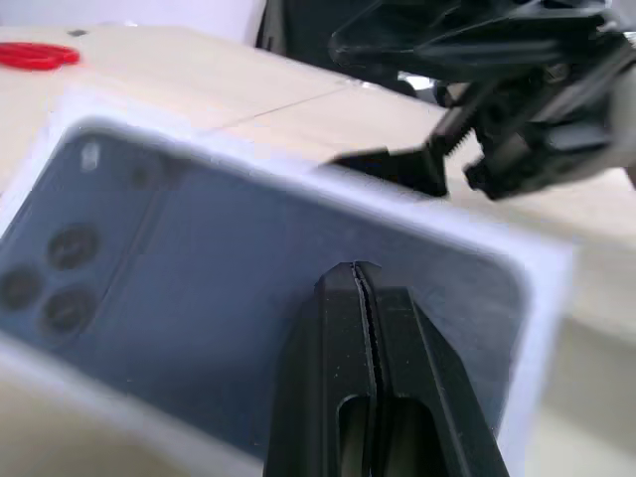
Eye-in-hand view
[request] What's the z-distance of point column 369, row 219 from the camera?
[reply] Depth: 11.3 cm.
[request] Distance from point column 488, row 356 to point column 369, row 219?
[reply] About 4.8 cm apart.
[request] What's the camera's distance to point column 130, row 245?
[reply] I'd estimate 11.4 cm.
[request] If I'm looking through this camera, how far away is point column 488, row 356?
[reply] 10.2 cm.
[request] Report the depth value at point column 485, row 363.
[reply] Somewhere near 10.1 cm.
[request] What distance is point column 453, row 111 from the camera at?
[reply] 16.1 cm, roughly.
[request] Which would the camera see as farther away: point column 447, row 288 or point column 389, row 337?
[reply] Farther: point column 447, row 288
